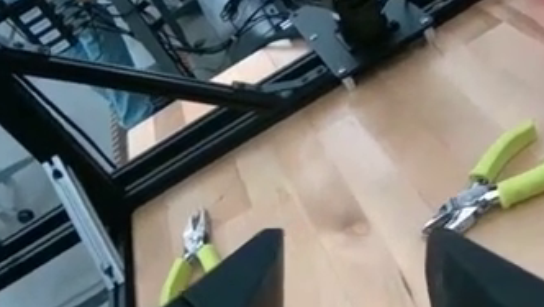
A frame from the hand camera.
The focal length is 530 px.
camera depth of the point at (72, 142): 585 mm.
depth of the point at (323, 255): 448 mm.
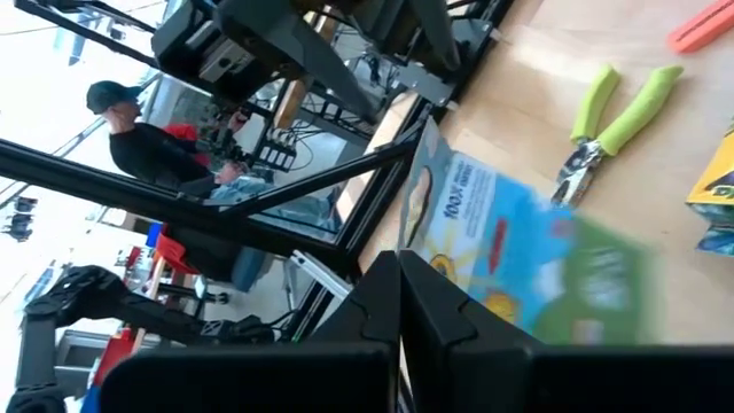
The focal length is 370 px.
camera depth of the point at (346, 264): 625 mm.
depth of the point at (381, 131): 715 mm.
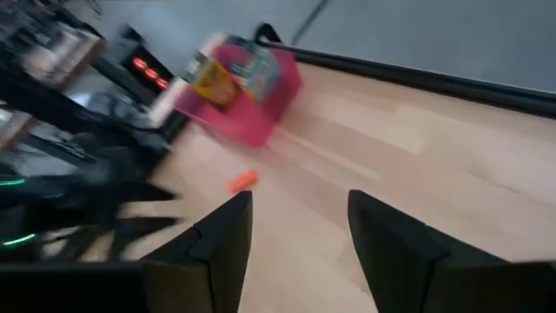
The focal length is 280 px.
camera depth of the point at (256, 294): 394 mm.
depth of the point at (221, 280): 66 mm.
